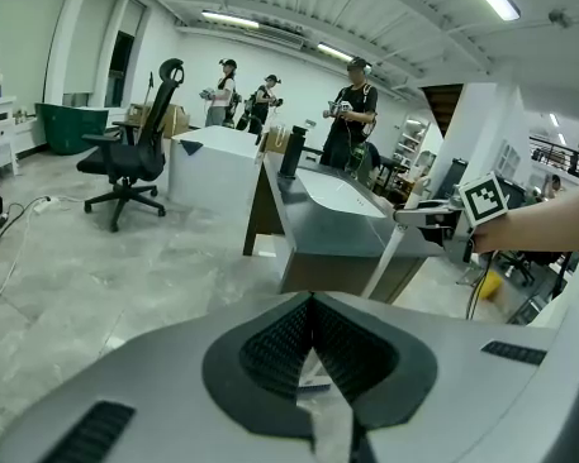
**Find the depth of the spot at <463, 300>.**
About 4.7 feet.

**which is deeper the spot at <227, 184> or the broom handle @ <383, 263>**
The spot at <227, 184>.

**What's the 3D distance the spot at <227, 184> to the spot at <400, 197>?**
About 8.8 feet.

**Can you tell how far the spot at <400, 197> is from the camera?**
About 9.2 feet.

**When you look at this photo, can you tell me which of the two, the spot at <199, 46> or the spot at <319, 340>, is positioned farther away from the camera that took it?**
The spot at <199, 46>.

**From the camera's point of view, which is nearer: the spot at <136, 286> or the spot at <463, 158>?**
The spot at <136, 286>.

